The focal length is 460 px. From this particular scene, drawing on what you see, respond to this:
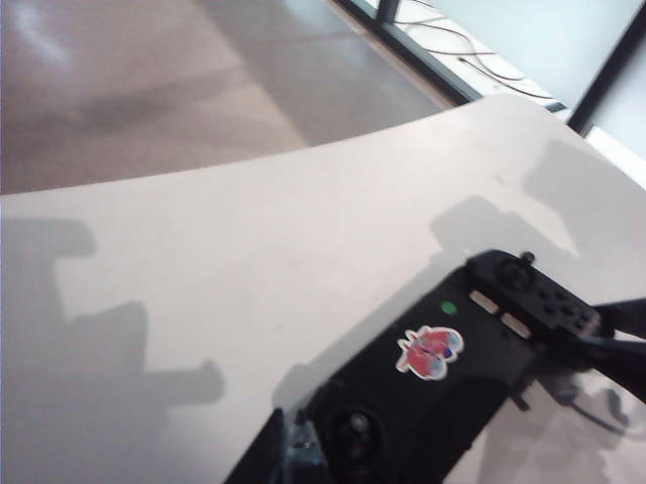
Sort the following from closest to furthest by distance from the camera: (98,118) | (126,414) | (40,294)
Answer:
1. (126,414)
2. (40,294)
3. (98,118)

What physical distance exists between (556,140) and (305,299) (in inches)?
14.71

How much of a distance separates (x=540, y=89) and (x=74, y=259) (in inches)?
68.96

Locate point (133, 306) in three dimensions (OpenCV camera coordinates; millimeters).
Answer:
(-132, 42, 307)

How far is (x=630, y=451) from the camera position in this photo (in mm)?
300

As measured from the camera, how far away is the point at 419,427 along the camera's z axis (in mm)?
256

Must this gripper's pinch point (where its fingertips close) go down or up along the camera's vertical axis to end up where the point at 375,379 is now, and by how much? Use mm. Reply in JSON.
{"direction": "down", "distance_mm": 42}

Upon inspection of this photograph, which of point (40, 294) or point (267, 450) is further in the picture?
point (40, 294)

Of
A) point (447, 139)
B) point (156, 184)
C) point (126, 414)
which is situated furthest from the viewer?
point (447, 139)

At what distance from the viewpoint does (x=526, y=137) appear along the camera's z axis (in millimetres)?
522

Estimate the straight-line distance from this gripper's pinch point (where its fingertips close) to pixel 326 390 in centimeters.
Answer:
17.3

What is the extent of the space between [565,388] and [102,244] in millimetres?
345

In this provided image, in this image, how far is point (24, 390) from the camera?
261mm

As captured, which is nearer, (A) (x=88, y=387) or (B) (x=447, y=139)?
(A) (x=88, y=387)

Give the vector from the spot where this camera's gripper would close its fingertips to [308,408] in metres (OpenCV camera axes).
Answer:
(-0.004, 0.057, 0.167)

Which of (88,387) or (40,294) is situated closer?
(88,387)

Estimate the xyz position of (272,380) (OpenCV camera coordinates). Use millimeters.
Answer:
(-38, 87, 290)

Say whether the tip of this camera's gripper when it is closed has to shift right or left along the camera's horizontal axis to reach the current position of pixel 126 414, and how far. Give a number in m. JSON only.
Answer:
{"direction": "left", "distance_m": 0.108}

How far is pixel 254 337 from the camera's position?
30.8 centimetres

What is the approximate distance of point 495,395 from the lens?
0.918ft

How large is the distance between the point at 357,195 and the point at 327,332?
0.478 ft

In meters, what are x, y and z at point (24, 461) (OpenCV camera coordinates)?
(-0.161, 0.114, 0.239)

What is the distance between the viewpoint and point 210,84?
1.695m

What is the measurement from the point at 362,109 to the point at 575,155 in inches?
51.98

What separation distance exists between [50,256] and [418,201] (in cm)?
29.8

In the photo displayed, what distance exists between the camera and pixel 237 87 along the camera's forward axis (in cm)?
171.4

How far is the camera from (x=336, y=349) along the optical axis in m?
0.312
